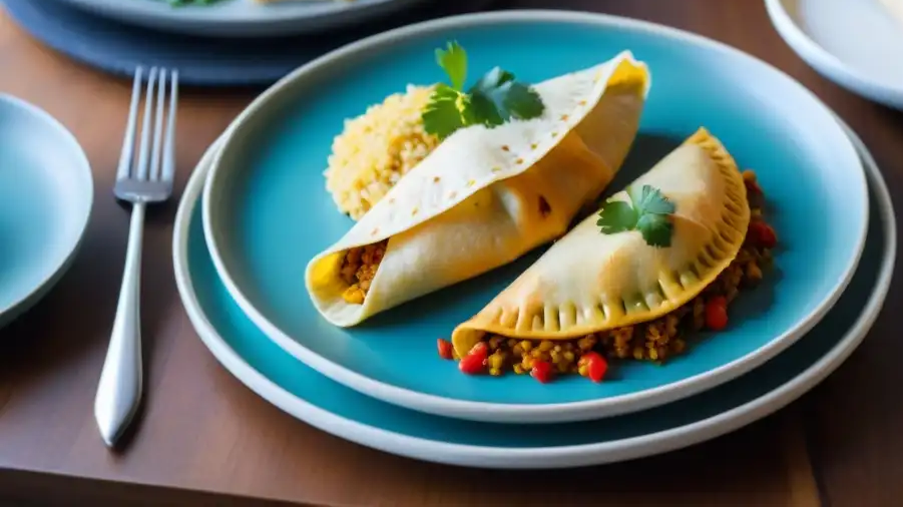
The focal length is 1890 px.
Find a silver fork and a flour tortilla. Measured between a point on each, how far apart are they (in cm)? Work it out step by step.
Silver fork: at (136, 192), depth ≈ 78.2 cm
Flour tortilla: at (490, 193), depth ≈ 74.4 cm
Offset in the image plane ≈ 14.7 cm
Depth offset = 78.2 − 74.4 = 3.8 cm
Distance = √(offset in the image plane² + depth offset²) = √(14.7² + 3.8²) = 15.2 cm
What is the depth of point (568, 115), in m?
0.768
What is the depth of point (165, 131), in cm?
81.9
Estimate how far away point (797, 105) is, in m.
0.800
